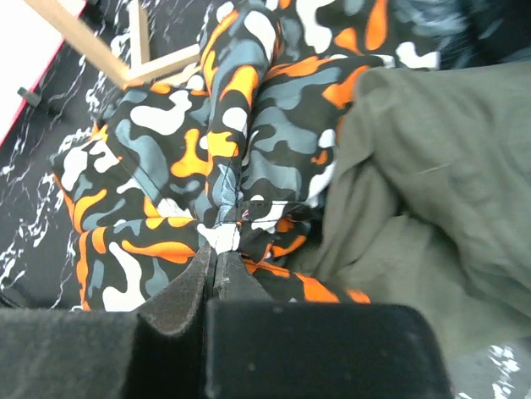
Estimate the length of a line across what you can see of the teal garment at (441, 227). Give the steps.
Actual span ≈ 19.4 cm
Edge pixels: (441, 72), (441, 344)
Apparent span = 344 - 72 = 272 px
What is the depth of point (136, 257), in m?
0.237
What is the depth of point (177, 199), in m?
0.258
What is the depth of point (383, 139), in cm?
24.1
